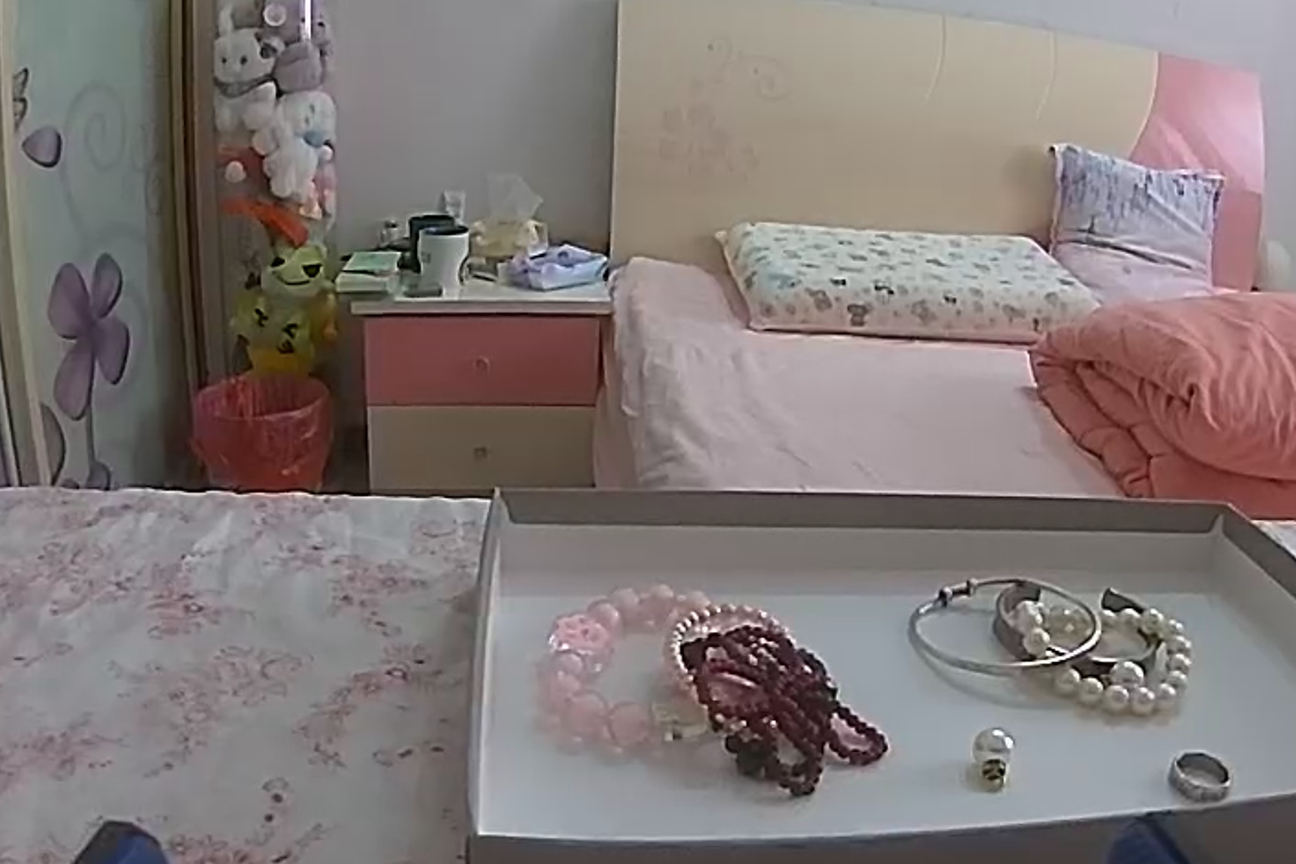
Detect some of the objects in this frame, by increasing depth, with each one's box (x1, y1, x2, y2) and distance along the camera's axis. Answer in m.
dark red bead bracelet: [678, 623, 888, 796]; 0.345 m
white pearl bracelet: [996, 590, 1193, 717]; 0.384 m
red trash bin: [193, 371, 335, 493]; 1.903 m
white floral pillow: [719, 222, 1097, 344]; 1.905 m
pink nightstand: [344, 283, 608, 496]; 2.045 m

